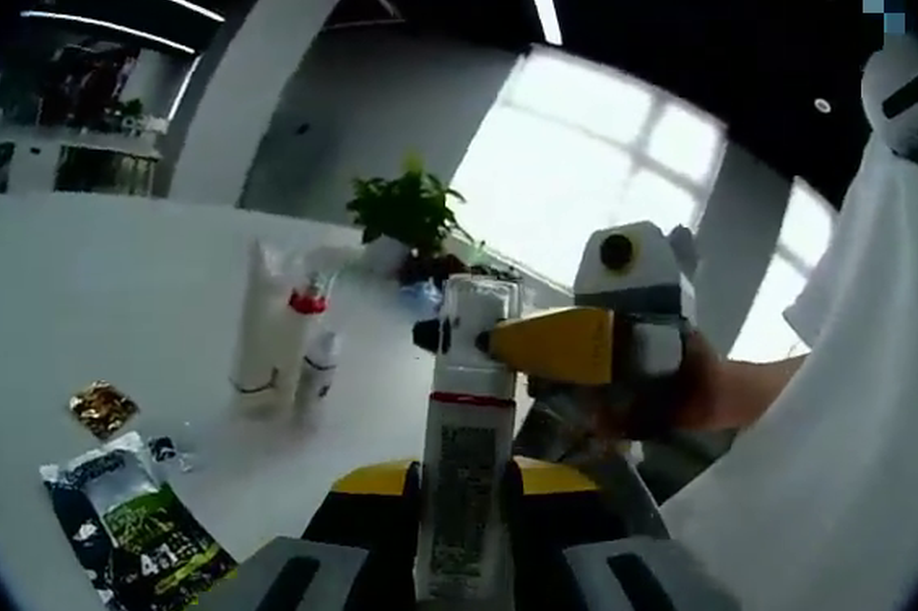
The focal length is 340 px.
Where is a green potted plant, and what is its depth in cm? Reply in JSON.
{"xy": [403, 215], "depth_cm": 97.9}
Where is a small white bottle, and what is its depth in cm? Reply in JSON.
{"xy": [324, 355], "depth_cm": 31.3}
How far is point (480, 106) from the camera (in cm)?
221.9
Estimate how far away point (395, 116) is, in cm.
243.4
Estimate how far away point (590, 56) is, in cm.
190.5
